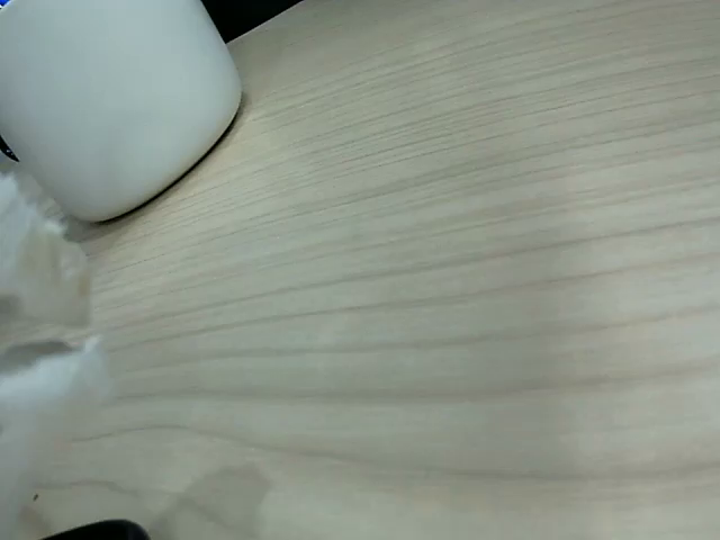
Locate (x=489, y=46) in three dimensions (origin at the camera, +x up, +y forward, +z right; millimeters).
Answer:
(64, 168, 27)

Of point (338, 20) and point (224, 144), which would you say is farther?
point (338, 20)

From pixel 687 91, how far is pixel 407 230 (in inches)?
2.50

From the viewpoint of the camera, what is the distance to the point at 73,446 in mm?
126

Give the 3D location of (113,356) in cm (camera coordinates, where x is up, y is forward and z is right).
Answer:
(-1.6, 14.4, -6.5)

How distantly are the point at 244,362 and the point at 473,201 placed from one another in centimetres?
5.1

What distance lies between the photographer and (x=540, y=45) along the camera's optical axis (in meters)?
0.156

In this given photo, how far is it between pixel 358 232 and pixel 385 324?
0.095 ft

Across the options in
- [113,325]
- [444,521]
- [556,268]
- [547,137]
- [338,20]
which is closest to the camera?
[444,521]

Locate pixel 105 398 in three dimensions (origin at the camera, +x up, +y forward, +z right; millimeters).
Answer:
(-25, 133, -63)

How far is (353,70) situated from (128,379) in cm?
11.9

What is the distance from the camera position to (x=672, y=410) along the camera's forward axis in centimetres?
7.3

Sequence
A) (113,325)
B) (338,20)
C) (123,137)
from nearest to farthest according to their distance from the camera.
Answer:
(113,325), (123,137), (338,20)

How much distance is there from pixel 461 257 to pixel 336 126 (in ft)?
0.252

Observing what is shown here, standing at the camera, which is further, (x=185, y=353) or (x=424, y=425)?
(x=185, y=353)

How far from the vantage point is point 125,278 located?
0.558ft

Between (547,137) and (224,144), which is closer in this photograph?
(547,137)

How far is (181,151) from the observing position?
19.1 centimetres

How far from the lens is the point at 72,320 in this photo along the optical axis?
169 mm

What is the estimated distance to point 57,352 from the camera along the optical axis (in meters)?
0.161

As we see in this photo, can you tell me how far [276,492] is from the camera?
0.093 m

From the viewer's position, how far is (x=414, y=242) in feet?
0.395
